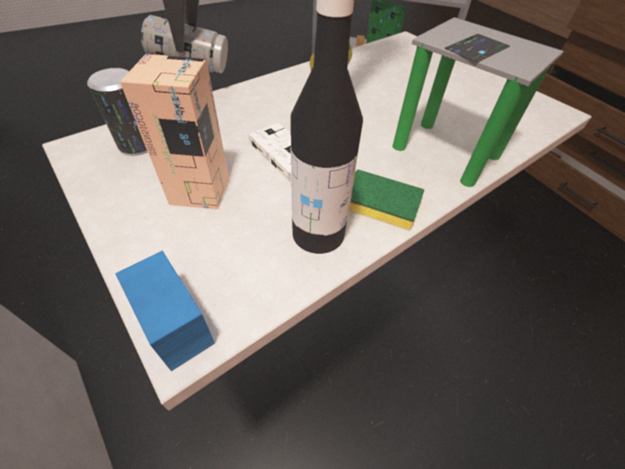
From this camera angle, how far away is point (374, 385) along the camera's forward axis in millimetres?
1019

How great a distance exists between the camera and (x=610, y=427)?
97.0cm

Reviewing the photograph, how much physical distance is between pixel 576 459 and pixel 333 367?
66.9cm

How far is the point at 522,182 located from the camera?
5.319 feet

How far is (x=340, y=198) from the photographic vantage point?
0.410 meters

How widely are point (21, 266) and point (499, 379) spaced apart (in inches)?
63.82

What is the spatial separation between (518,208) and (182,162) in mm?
1486

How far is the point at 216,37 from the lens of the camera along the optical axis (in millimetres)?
680

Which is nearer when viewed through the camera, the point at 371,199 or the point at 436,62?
the point at 371,199

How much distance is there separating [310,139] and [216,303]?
0.228 meters

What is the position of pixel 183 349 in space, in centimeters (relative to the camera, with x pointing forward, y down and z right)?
(36.3, 11.9, -13.2)

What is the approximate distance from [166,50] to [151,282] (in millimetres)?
519

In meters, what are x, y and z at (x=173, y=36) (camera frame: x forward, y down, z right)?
(0.640, -0.360, -0.253)

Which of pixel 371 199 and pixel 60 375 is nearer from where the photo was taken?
pixel 371 199

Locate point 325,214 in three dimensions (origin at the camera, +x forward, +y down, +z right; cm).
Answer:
(42.2, -2.4, 1.5)

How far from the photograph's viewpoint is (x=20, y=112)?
1844 mm

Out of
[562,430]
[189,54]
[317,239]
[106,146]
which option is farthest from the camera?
[562,430]

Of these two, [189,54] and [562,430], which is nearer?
[189,54]

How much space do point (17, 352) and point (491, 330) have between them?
1.265 meters

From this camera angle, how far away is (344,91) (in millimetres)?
325

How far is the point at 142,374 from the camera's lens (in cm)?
101.9

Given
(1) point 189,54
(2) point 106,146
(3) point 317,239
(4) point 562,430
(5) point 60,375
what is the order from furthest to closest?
(4) point 562,430 → (5) point 60,375 → (1) point 189,54 → (2) point 106,146 → (3) point 317,239

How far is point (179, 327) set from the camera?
332 millimetres
